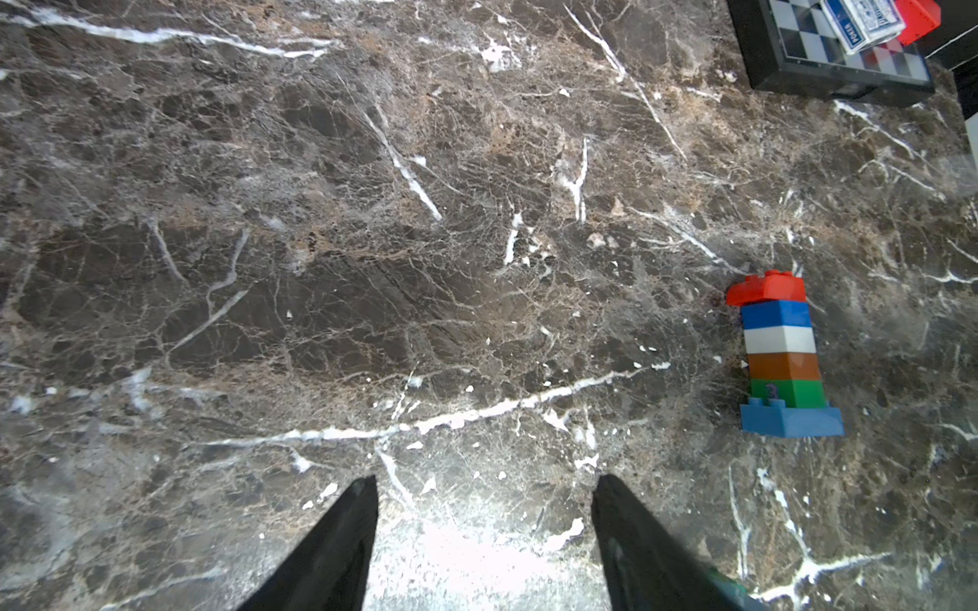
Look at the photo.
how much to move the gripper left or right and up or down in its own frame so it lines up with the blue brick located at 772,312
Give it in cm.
23.3 cm right and 4.6 cm down

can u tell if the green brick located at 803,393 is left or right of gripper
right

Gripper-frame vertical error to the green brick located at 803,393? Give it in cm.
8.9 cm down

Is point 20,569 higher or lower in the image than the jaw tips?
lower

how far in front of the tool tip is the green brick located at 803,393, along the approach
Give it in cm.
13.6 cm

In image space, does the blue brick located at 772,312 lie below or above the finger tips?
above

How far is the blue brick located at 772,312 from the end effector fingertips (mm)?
295 mm

